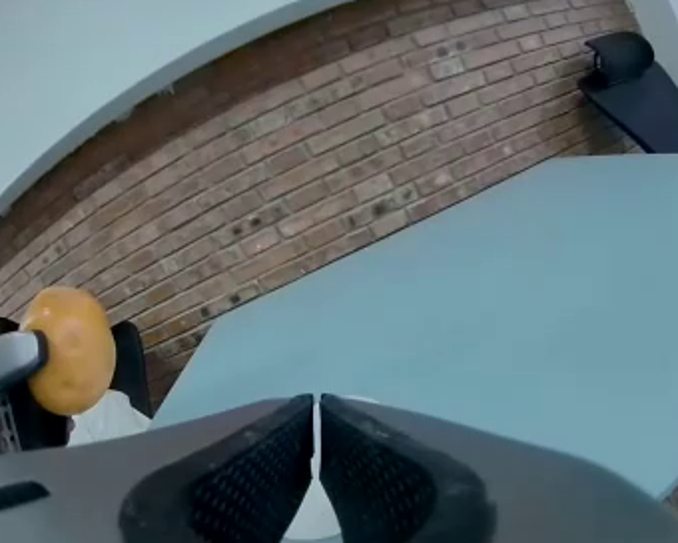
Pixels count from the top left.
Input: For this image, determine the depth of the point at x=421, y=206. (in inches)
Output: Approx. 34.6in.
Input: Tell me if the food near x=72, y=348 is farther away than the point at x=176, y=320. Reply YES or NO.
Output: NO.
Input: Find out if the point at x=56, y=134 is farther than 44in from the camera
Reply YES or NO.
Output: NO.
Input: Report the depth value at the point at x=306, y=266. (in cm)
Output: Approx. 88.9cm.
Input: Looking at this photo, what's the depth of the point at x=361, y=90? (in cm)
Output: Approx. 77.3cm.
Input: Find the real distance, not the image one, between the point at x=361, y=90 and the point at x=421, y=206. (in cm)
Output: Approx. 38.3cm.
